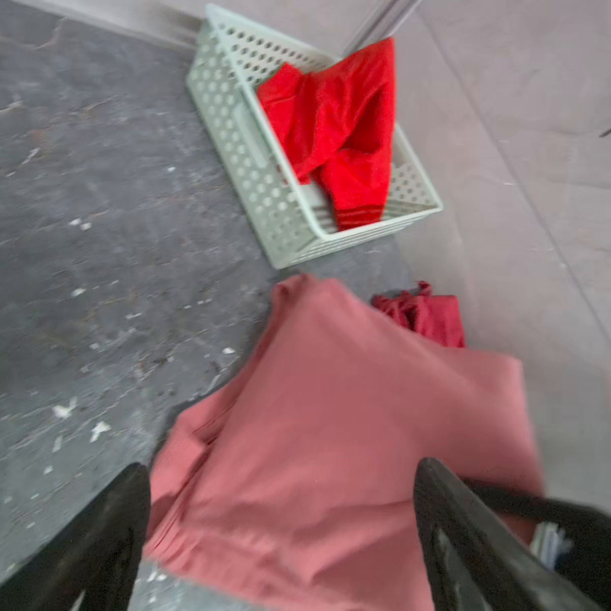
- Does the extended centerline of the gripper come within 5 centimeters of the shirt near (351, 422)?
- no
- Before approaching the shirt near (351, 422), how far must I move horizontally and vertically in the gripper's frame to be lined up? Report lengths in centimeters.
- Right by 4.7 centimeters, down by 9.1 centimeters.
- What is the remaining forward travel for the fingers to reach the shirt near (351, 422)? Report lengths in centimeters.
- Approximately 10.8 centimeters.
